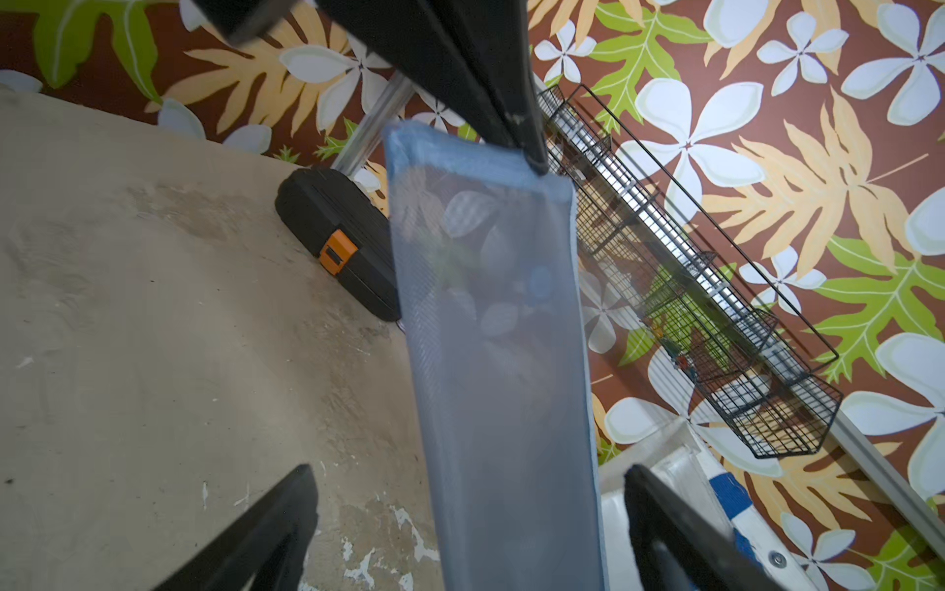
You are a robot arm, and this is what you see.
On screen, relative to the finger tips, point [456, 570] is lower.
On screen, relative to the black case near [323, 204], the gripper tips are lower.
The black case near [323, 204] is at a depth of 45 cm.
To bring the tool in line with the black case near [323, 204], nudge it left.
